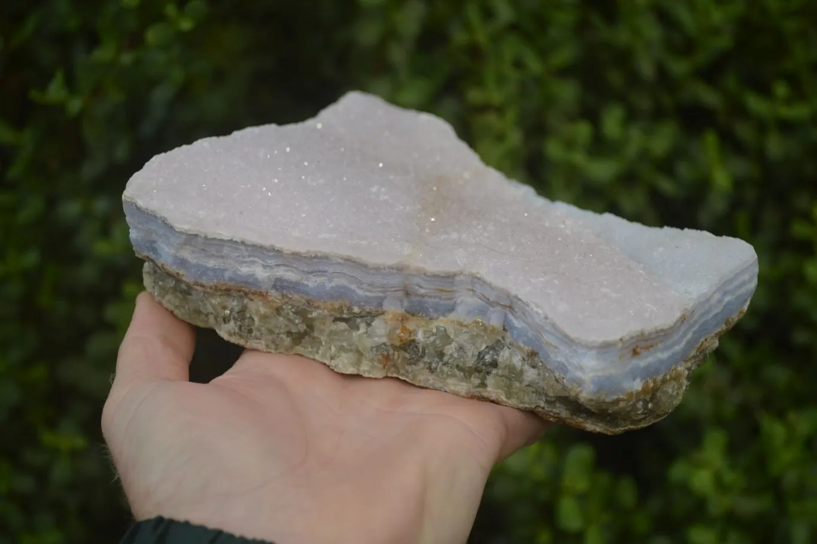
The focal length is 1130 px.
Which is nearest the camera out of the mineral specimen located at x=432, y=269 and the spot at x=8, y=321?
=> mineral specimen located at x=432, y=269
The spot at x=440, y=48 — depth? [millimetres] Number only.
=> 379
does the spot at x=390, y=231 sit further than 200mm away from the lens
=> Yes.
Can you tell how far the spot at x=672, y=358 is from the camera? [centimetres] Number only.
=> 28.6
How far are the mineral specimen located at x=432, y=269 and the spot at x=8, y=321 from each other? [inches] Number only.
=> 6.0
